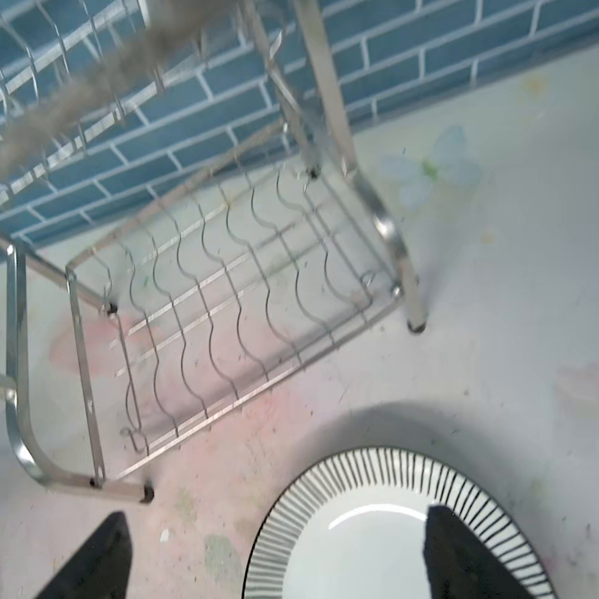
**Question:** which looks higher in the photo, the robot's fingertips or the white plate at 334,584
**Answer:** the robot's fingertips

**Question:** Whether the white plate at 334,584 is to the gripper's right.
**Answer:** yes

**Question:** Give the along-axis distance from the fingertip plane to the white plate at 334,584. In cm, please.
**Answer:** 12.6 cm

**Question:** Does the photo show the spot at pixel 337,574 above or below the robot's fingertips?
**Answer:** below

